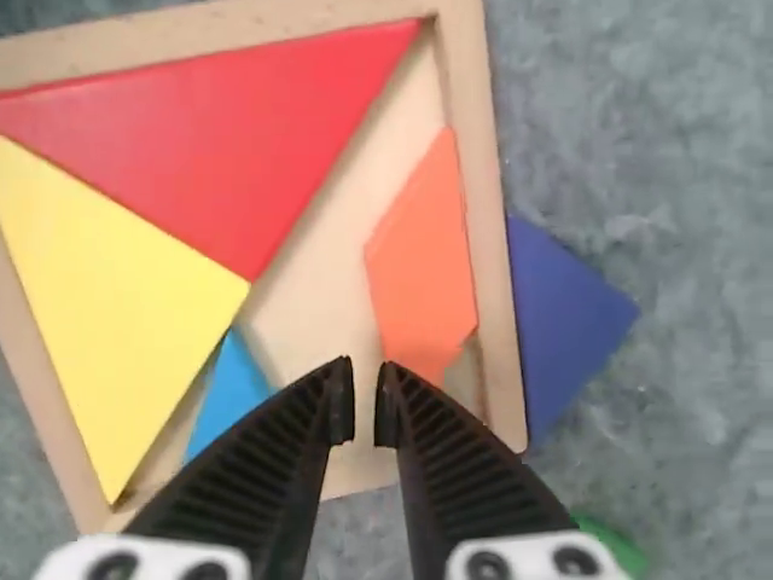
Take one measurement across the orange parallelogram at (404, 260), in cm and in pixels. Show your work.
True span ≈ 2.7 cm
Opposite edges: (366, 265), (468, 253)
Apparent span = √((468 − 366)² + (265 − 253)²) = 103 px
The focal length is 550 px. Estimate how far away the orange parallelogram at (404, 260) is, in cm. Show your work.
Distance from the camera = focal length × true span / apparent span = 550 × 2.7 / 103 = 14.4 cm
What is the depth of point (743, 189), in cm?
15.3
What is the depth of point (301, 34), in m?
0.124
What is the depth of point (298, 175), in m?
0.132
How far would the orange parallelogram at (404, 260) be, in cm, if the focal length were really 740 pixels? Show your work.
Distance from the camera = focal length × true span / apparent span = 740 × 2.7 / 103 = 19.4 cm
